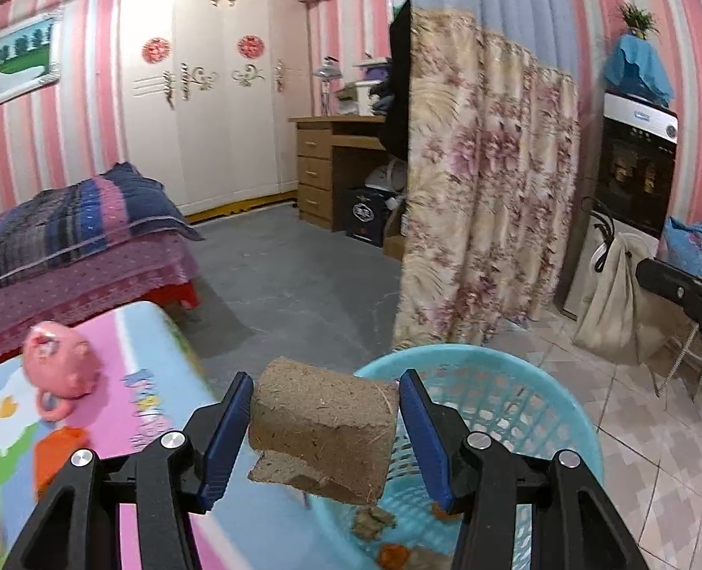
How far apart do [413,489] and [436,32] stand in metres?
0.810

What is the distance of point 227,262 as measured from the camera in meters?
1.686

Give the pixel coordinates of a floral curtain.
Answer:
(482, 200)

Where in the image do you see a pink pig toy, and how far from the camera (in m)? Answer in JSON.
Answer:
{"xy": [60, 358], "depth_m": 0.210}

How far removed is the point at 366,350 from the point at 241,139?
202.7 cm

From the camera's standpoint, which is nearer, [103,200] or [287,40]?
[103,200]

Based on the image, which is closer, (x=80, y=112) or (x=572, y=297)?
(x=572, y=297)

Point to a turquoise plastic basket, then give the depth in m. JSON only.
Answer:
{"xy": [560, 400], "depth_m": 0.252}

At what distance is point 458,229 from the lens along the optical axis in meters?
0.655

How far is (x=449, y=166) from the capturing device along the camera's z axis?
601 millimetres

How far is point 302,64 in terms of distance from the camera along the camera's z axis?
7.601ft

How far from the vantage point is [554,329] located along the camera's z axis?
3.842ft

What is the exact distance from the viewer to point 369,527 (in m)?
0.335

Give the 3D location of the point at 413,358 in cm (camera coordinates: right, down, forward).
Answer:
(6.3, 7.2, 31.3)

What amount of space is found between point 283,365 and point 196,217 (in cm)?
249.0

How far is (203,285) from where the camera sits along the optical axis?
1.446m

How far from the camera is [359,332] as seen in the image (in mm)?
1173

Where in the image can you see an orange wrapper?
(57,458)

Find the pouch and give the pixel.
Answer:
(613, 290)

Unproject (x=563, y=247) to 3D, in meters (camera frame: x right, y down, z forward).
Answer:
(0.814, -0.148, 1.045)

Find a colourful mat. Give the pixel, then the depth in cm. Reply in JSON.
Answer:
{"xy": [156, 384], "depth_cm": 27.2}

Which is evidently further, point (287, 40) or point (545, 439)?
point (287, 40)

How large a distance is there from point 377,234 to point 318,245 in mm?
350
